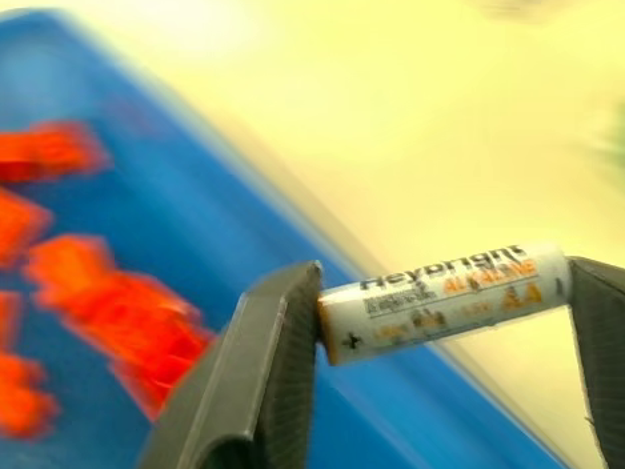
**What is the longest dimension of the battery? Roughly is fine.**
0.05 m

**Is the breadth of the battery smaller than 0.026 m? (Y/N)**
Y

